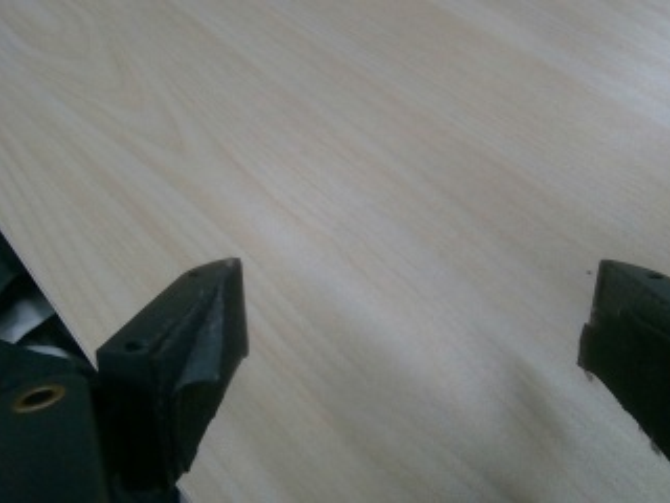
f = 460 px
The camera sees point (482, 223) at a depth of 0.147 m.
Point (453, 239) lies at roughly 0.146 m from the camera.
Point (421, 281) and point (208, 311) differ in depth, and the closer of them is point (208, 311).
